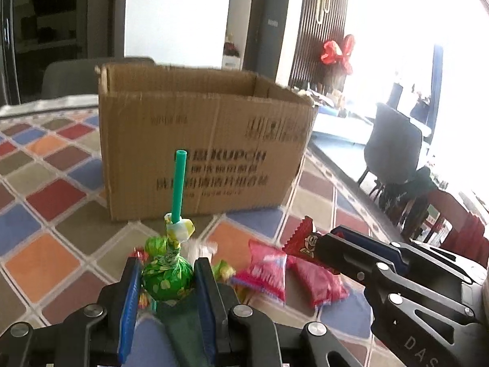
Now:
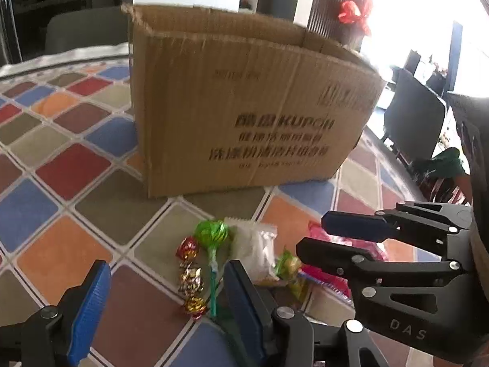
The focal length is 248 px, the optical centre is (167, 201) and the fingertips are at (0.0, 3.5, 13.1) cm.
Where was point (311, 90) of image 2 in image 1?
[236, 127]
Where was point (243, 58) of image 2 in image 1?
[172, 107]
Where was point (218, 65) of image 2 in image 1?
[153, 113]
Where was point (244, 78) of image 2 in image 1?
[175, 122]
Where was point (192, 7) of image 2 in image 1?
[154, 65]
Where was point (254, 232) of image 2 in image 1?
[192, 246]
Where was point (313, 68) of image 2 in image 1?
[234, 108]
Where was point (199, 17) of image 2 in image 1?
[155, 75]
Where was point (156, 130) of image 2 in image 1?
[112, 164]
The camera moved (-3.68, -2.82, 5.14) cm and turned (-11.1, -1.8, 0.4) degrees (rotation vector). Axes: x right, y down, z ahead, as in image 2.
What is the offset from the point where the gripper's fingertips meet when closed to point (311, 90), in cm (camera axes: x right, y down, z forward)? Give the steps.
In image 1: (236, 127)
Lens distortion: too large to triangulate
Depth: about 15.1 cm
Right of the camera: about 10.9 cm
Down from the camera: about -8.4 cm
Offset = (right, down, depth) - fingertips = (10.9, -8.4, 15.1) - (0.0, 3.5, 13.1) = (10.9, -11.9, 2.0) cm
Between the fingers? no
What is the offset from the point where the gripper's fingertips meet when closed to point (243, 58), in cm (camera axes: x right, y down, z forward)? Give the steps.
In image 1: (172, 107)
Lens distortion: too large to triangulate
Depth: about 12.9 cm
Right of the camera: about 4.7 cm
Down from the camera: about -8.8 cm
Offset = (right, down, depth) - fingertips = (4.7, -8.8, 12.9) - (0.0, 3.5, 13.1) = (4.7, -12.3, -0.2) cm
Between the fingers? no
